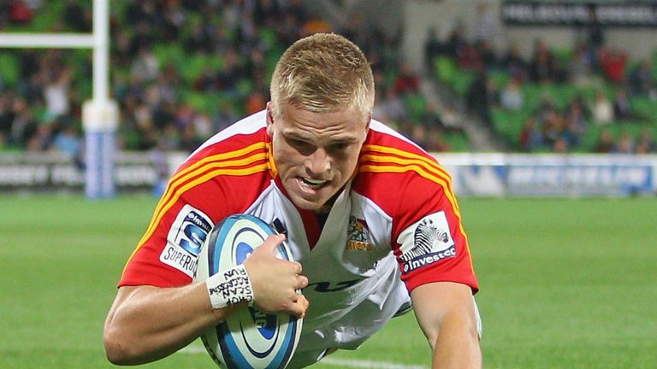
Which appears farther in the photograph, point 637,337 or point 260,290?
point 637,337

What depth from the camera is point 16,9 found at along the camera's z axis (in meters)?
23.0

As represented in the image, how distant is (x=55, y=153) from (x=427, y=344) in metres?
14.3

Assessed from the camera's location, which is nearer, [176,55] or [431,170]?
[431,170]

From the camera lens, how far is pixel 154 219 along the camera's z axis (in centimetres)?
373

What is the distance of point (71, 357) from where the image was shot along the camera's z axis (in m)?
5.69

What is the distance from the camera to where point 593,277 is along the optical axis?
31.1 feet

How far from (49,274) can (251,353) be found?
6.09m

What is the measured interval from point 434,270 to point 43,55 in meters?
19.4

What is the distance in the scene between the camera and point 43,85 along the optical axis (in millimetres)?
21156

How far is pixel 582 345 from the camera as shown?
20.0 feet

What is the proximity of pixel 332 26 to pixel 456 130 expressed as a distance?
4.38 metres

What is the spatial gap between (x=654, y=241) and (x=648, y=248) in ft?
2.63

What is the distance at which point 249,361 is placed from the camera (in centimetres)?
368

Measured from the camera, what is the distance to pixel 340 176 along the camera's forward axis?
11.6 ft

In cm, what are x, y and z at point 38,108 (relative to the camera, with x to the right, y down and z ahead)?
(-506, -133, 2108)

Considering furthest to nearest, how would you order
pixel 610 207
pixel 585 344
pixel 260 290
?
pixel 610 207 → pixel 585 344 → pixel 260 290

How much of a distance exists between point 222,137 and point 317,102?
623 millimetres

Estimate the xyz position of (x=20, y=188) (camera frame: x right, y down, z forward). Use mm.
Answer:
(-4912, 61, 19281)

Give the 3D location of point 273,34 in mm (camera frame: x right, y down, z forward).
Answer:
(-1129, -3071, 24766)

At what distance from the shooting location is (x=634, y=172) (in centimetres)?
2106

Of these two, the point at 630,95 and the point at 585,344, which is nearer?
the point at 585,344

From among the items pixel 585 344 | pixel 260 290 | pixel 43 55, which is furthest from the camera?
pixel 43 55
